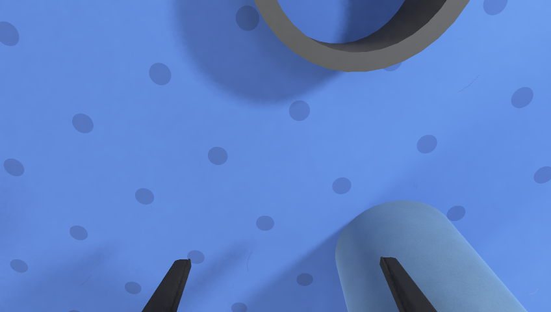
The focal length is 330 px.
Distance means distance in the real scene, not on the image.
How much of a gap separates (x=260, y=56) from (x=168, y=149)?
80 mm

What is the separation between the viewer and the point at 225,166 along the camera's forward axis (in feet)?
0.682

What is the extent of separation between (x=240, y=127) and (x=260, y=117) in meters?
0.014

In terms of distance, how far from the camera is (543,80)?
0.187 metres

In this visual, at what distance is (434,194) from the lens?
0.217 m

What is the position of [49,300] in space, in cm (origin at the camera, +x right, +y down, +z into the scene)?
(-17.5, 11.2, 25.3)

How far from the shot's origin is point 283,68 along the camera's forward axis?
18.4cm

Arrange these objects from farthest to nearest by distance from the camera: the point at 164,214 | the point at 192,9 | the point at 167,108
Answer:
the point at 164,214 → the point at 167,108 → the point at 192,9

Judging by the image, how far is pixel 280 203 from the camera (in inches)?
8.62

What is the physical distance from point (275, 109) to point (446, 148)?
0.360ft

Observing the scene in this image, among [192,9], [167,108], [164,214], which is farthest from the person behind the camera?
[164,214]

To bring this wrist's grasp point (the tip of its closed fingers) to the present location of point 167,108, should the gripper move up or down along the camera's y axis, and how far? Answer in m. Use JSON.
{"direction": "up", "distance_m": 0.072}

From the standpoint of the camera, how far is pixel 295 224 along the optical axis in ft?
0.740

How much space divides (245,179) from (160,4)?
0.111 meters

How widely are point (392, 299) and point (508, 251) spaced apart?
137 mm

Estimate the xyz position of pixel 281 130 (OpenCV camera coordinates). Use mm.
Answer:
(3, -16, 198)

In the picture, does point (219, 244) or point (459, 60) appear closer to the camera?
point (459, 60)

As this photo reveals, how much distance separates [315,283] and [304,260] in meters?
0.023

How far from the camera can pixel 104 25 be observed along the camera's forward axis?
0.175 meters

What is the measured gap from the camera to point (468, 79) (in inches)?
7.35

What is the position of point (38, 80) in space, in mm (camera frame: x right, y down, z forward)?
(-135, -43, 186)

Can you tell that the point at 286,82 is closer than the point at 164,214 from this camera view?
Yes

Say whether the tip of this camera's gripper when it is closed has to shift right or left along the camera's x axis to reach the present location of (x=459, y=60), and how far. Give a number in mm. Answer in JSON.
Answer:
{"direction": "right", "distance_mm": 99}

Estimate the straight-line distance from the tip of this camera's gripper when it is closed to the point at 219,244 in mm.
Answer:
109

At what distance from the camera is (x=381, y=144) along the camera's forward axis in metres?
0.202

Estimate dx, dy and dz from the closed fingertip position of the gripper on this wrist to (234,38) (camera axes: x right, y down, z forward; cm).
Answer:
(-2.6, -10.7, 4.3)
